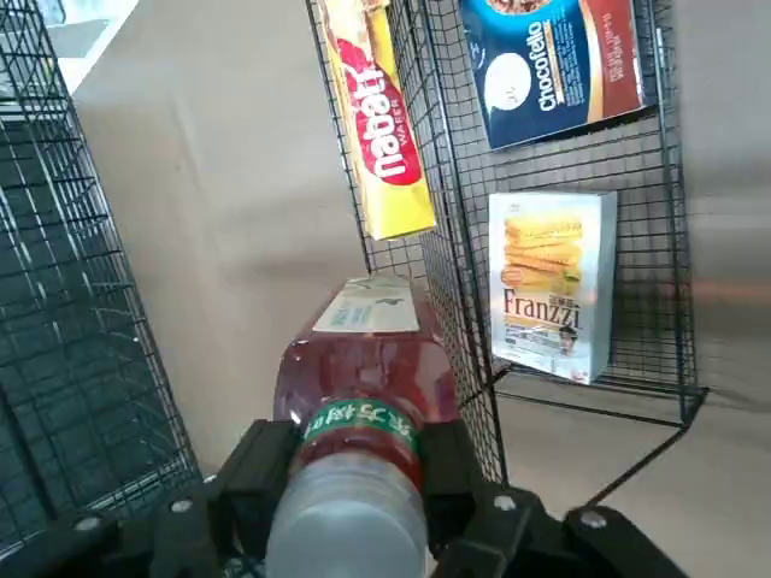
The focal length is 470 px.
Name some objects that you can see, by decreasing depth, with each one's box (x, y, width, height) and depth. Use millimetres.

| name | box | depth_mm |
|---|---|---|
| white Franzzi biscuit box | [489, 191, 128, 193] | 380 |
| blue cereal box | [460, 0, 194, 148] | 330 |
| yellow snack package | [319, 0, 117, 240] | 252 |

